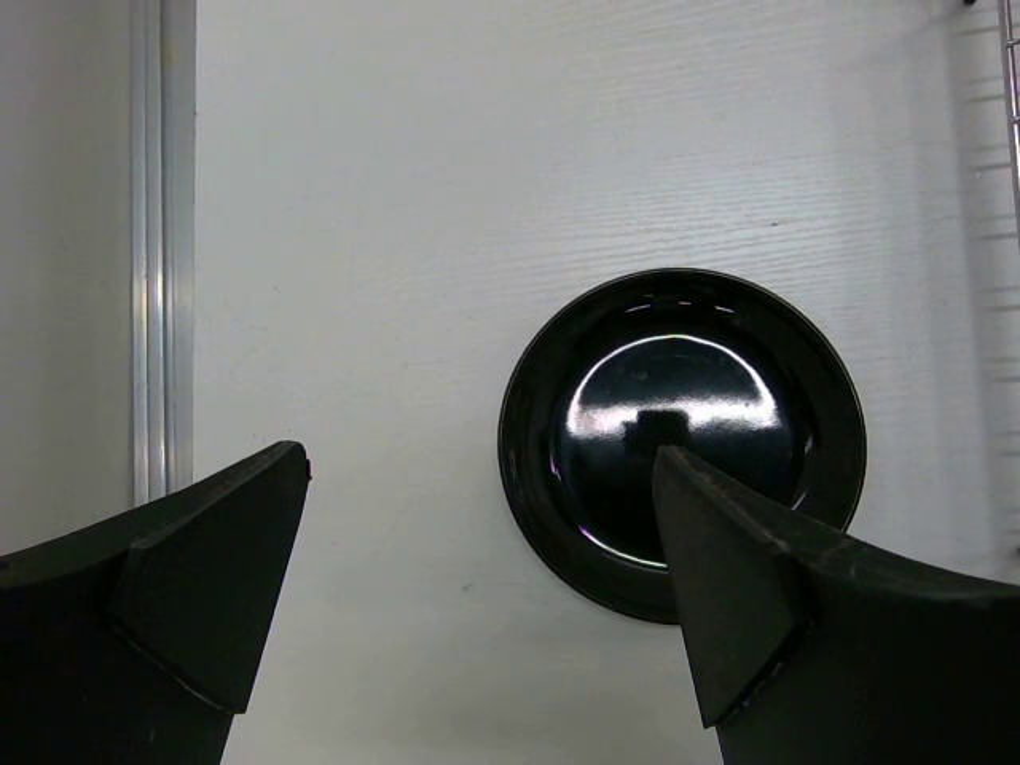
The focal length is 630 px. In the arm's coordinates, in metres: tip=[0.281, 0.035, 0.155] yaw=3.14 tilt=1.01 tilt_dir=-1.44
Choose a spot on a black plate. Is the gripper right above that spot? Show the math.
Black plate: at (695, 359)
Where the gripper would land: (552, 459)
Error right in the picture ~ 0.063 m
Error up in the picture ~ 0.044 m
Picture right, in the arm's axes = (cos(yaw), sin(yaw)) = (cos(3.14), sin(3.14)) = (-1.000, 0.002)
Picture up, in the arm's axes = (-sin(yaw), cos(yaw)) = (-0.002, -1.000)
Move = error right * picture right + error up * picture up = 0.063 * (-1.000, 0.002) + 0.044 * (-0.002, -1.000) = (-0.063, -0.044) m
Goal = tip + move = (0.281, 0.035) + (-0.063, -0.044) = (0.218, -0.009) m
Length of the move = sqrt((-0.063)**2 + (-0.044)**2) = 0.077 m
Lined up (within 0.02 m)? 0.077 >= 0.02, so no
